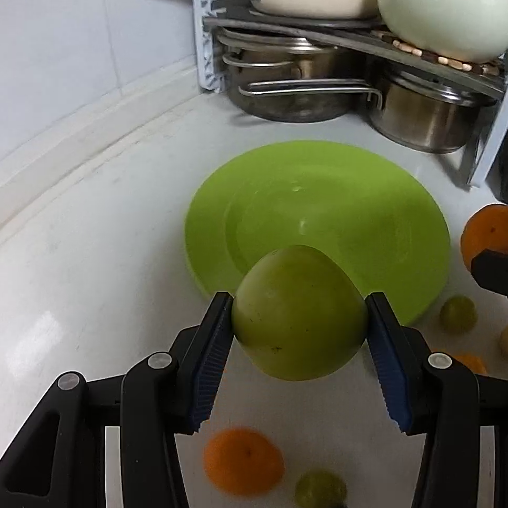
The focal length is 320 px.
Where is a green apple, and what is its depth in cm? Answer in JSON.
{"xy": [298, 311], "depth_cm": 9.6}
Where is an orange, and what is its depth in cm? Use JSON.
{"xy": [242, 464], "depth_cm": 12.5}
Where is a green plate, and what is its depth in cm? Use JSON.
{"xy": [342, 200], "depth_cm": 30.3}
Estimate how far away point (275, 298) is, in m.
0.098
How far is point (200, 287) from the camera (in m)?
0.212
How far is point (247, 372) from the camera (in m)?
0.192
